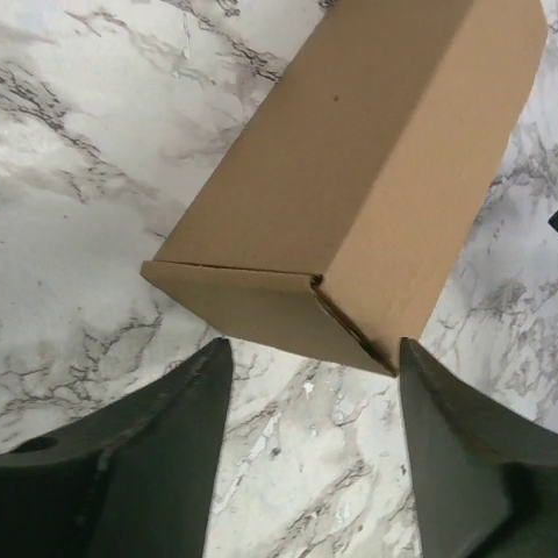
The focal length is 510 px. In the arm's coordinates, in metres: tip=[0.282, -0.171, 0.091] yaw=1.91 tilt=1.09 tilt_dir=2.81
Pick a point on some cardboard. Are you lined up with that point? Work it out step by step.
Cardboard: pixel (307, 255)
Spot straight below the gripper: (165, 319)
Error right in the picture ~ -0.006 m (measured parallel to the ground, though from here the point appears right of the landing spot)
Error up in the picture ~ 0.029 m
Picture right, in the arm's axes = (cos(yaw), sin(yaw)) = (cos(1.91), sin(1.91)) = (-0.333, 0.943)
Picture up, in the arm's axes = (-sin(yaw), cos(yaw)) = (-0.943, -0.333)
Move = error right * picture right + error up * picture up = -0.006 * (-0.333, 0.943) + 0.029 * (-0.943, -0.333) = (-0.025, -0.015) m
Target = tip + move = (0.282, -0.171) + (-0.025, -0.015) = (0.257, -0.186) m
Distance to move = sqrt((-0.025)**2 + (-0.015)**2) = 0.029 m
Lined up (within 0.02 m)? 0.029 >= 0.02, so no
